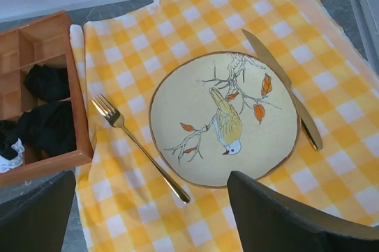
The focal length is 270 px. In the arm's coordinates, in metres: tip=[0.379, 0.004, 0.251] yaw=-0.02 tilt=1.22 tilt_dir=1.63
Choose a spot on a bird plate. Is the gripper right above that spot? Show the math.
Bird plate: at (226, 120)
Going straight down, the gripper lands at: (187, 212)
Offset right in the picture: about 0.062 m
Offset up in the picture: about 0.123 m
Picture right, in the arm's axes = (cos(yaw), sin(yaw)) = (cos(-0.02), sin(-0.02)) = (1.000, -0.020)
Picture up, in the arm's axes = (-sin(yaw), cos(yaw)) = (0.020, 1.000)
Move = offset right * picture right + offset up * picture up = 0.062 * (1.000, -0.020) + 0.123 * (0.020, 1.000) = (0.064, 0.122) m
Target = tip + move = (0.379, 0.004) + (0.064, 0.122) = (0.443, 0.126) m
Length of the move = sqrt(0.064^2 + 0.122^2) = 0.138 m
Lined up (within 0.02 m)? 0.138 >= 0.02, so no
